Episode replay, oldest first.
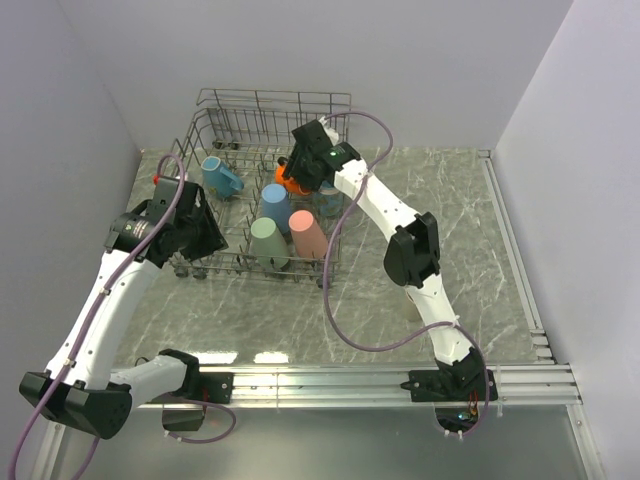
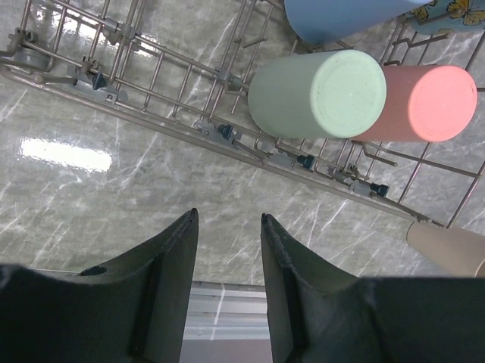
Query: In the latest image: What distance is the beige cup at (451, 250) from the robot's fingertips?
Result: 44.2 centimetres
